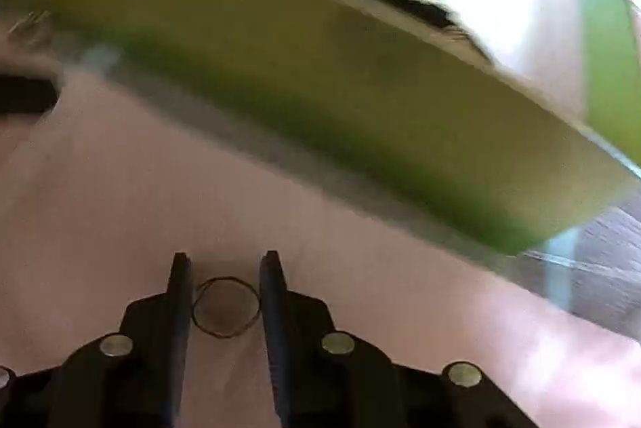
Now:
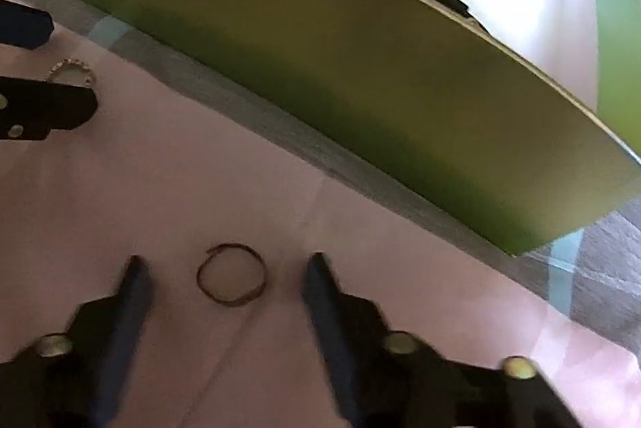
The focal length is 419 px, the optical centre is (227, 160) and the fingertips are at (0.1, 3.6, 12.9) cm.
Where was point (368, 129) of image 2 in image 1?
[355, 145]
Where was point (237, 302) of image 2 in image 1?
[234, 333]
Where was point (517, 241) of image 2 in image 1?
[512, 241]
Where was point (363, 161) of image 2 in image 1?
[353, 174]
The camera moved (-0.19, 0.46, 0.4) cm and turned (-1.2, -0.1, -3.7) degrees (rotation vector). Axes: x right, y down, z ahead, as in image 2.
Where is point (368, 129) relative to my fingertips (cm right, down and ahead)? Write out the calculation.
In image 1: (355, 145)
Lens distortion: small
With the camera's turn undone = (355, 145) rotated by (1.2, 0.1, 3.7) degrees = (357, 145)
Shift in y = 145 - 129 = 16 px
Pixels from centre = 145 - 160 = -15 px
Depth = (focal length * move down - pixels from centre * move ahead) / shift = (419 * 0.46 - (-15) * 0.4) / 16 = (192.74 - (-6)) / 16 = 198.74 / 16 = 12.4 cm
Right of the camera ≈ 4.3 cm
Down from the camera ≈ -1.0 cm
Offset = (right, down, depth) - fingertips = (4.3, -1.0, 12.4) - (0.1, 3.6, 12.9) = (4.2, -4.6, -0.5) cm
Between the fingers? no
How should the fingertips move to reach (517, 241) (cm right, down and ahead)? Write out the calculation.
In image 1: (512, 241)
Lens distortion: too large to triangulate
Depth ≈ 11.4 cm
Right of the camera ≈ 9.7 cm
Down from the camera ≈ 2.7 cm
Offset = (right, down, depth) - fingertips = (9.7, 2.7, 11.4) - (0.1, 3.6, 12.9) = (9.6, -0.9, -1.5) cm
Between the fingers? no
